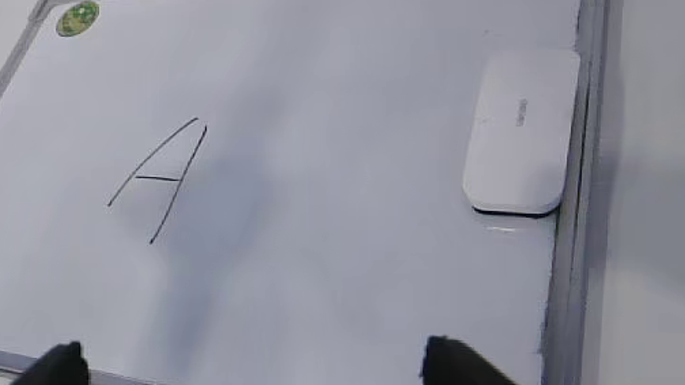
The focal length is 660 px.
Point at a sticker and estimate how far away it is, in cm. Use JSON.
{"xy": [80, 17], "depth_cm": 76.4}
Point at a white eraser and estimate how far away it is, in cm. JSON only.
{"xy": [521, 132], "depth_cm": 44.6}
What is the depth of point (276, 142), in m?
0.564
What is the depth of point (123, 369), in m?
0.510
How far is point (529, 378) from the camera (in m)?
0.398
